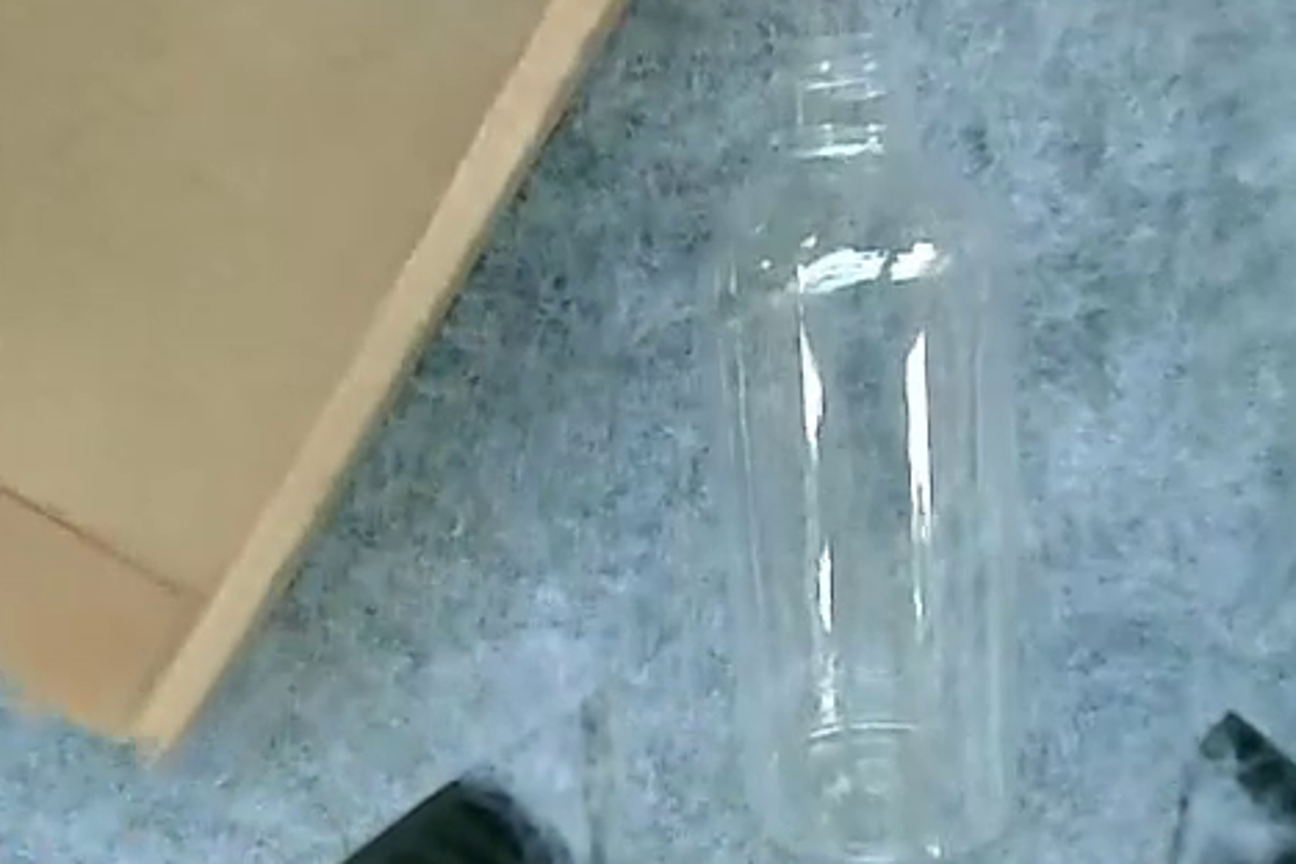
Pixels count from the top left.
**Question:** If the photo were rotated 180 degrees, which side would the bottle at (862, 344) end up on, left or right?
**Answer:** Left.

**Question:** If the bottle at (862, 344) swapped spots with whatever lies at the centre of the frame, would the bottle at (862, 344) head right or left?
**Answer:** Left.

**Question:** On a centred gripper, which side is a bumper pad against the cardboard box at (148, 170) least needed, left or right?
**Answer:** Right.

